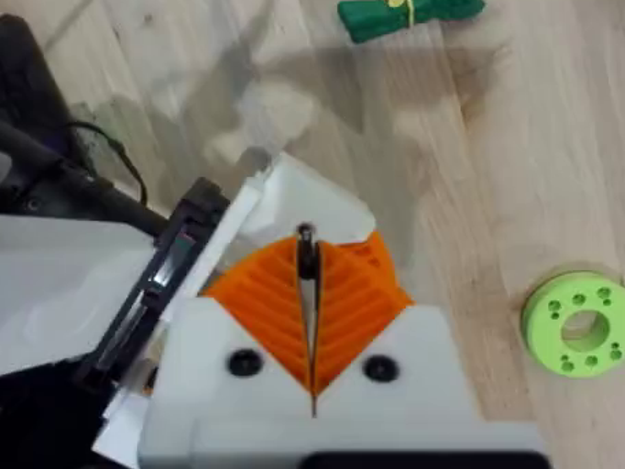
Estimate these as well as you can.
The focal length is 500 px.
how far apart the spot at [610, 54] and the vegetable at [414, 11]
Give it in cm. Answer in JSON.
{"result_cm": 15.0}
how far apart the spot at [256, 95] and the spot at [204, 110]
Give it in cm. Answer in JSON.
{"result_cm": 4.2}
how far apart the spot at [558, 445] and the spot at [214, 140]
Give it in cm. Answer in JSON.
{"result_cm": 40.8}
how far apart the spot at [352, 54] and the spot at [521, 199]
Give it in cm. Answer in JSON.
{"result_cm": 17.3}
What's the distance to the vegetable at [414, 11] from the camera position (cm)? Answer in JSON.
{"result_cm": 33.9}
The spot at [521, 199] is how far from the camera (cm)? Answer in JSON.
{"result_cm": 39.7}
